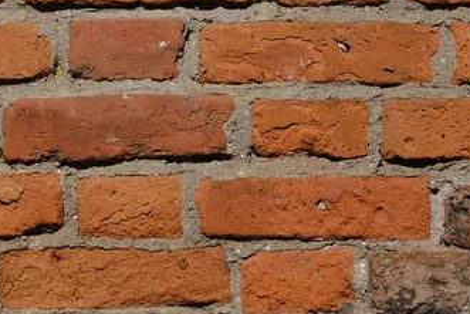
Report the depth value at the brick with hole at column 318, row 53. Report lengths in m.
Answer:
about 1.31 m
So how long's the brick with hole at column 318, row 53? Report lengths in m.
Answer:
about 0.24 m
